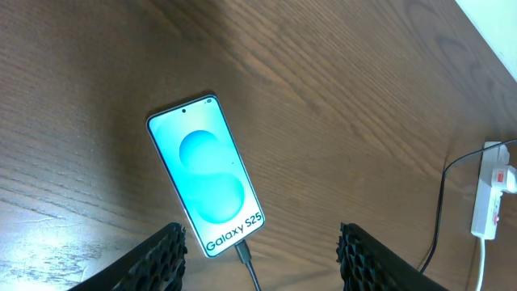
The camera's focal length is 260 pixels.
the phone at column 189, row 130 forward separation from the fingertips along the tool axis: 15cm
the phone lateral offset from the jaws: Left by 6cm
